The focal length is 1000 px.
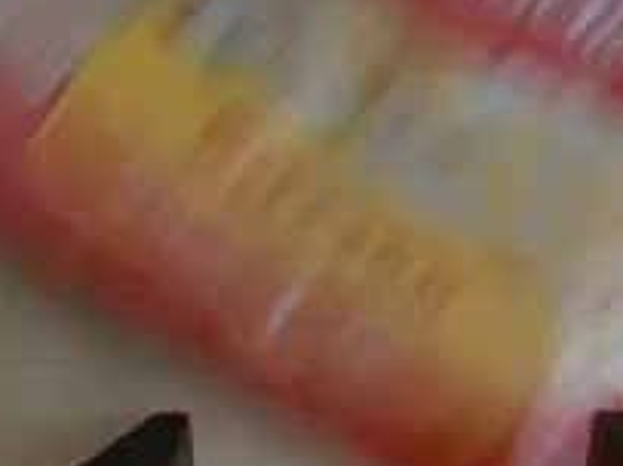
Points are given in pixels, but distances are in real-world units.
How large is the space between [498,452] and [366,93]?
4.5 cm

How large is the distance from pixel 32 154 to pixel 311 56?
32 millimetres

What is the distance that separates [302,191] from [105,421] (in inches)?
1.32

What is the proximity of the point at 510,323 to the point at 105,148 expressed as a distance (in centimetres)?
5.1

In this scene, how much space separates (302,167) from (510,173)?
2.7 centimetres

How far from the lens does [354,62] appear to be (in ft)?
0.370

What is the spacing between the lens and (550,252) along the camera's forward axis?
121 millimetres

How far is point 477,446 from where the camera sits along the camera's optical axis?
0.381 feet

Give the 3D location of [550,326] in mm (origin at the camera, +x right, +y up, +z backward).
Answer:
(29, -11, -120)

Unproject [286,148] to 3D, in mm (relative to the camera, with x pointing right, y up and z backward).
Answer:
(-3, 9, -108)

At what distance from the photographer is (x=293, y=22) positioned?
0.110 m

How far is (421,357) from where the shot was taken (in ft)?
0.371

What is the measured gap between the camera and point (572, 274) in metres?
0.122

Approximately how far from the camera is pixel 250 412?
117mm

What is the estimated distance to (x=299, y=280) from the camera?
0.108m

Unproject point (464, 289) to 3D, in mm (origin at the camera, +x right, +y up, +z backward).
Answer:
(18, -7, -116)

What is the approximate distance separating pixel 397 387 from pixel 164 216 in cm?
3.3

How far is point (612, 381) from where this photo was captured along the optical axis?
0.124m
